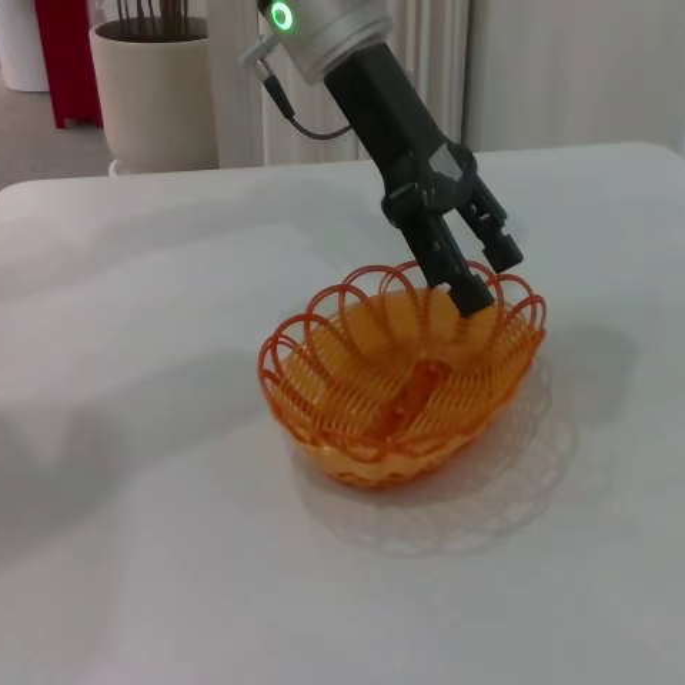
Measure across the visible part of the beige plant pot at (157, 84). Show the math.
Physical span ≈ 22.4 cm
Edges: (101, 100), (210, 90)
Apparent span = √((210 - 101)² + (100 - 90)²) = 109 px
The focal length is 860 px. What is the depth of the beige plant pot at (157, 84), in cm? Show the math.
Distance from the camera = focal length · physical span / apparent span = 860 · 22.4 / 109 = 176.7 cm
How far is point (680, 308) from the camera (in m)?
0.537
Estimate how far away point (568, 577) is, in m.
0.348
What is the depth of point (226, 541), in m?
0.363
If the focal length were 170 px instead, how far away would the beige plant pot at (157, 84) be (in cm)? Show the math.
Distance from the camera = focal length · physical span / apparent span = 170 · 22.4 / 109 = 34.9 cm
